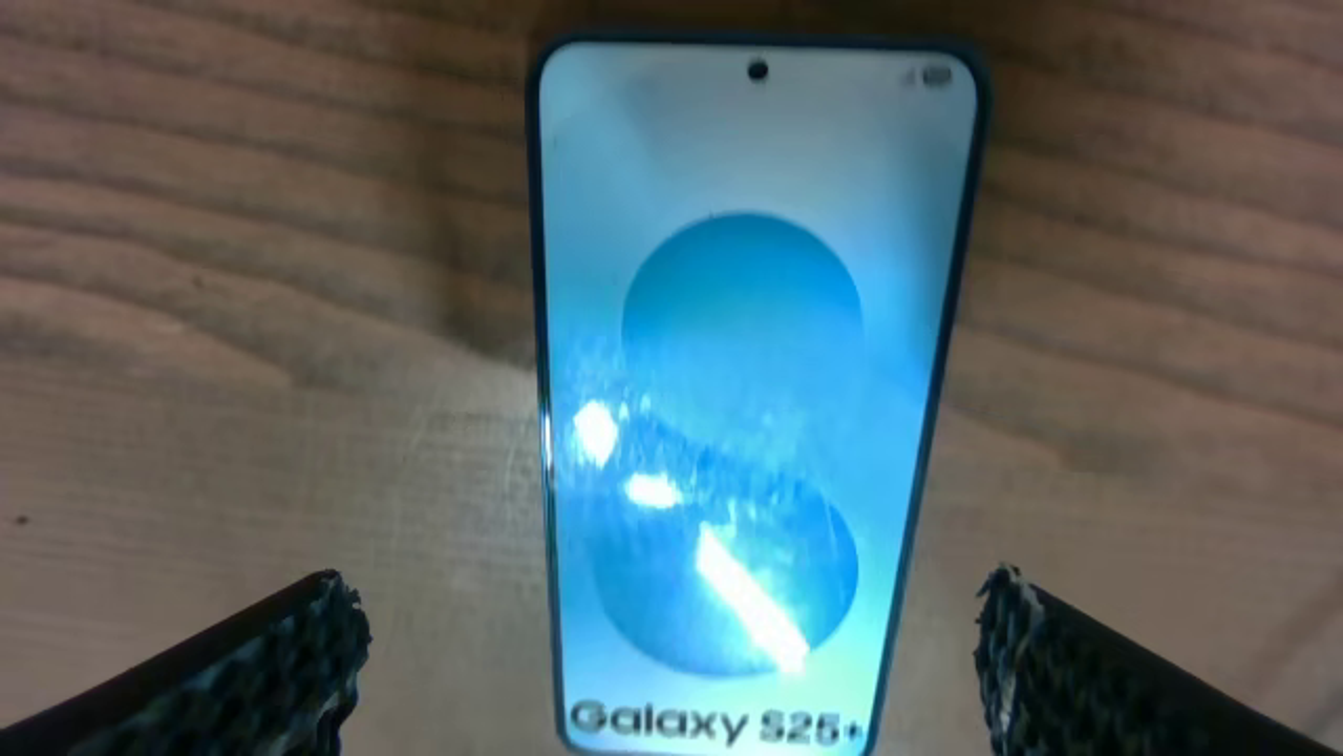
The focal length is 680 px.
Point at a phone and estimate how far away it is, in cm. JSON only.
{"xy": [758, 164], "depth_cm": 11.3}
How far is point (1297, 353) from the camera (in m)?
0.13
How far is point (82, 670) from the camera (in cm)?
16.6
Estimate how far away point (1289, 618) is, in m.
0.15
